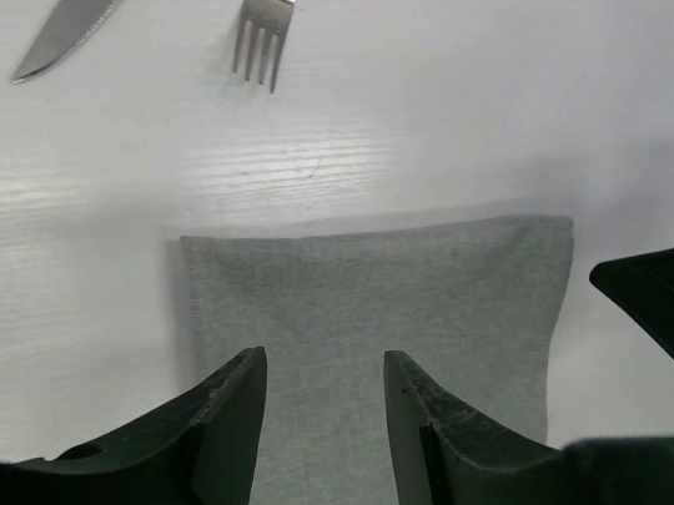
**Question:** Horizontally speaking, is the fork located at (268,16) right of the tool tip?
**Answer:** no

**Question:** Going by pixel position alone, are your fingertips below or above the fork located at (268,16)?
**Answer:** below

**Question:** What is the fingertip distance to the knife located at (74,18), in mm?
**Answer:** approximately 187 millimeters

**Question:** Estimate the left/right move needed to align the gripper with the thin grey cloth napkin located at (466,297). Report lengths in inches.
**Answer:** right: 3.4 inches

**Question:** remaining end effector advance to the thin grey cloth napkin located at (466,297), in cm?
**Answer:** approximately 12.3 centimeters

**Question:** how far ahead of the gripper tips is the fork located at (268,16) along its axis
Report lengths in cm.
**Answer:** approximately 18.4 centimeters

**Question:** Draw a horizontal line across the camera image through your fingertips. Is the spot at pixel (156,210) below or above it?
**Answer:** above

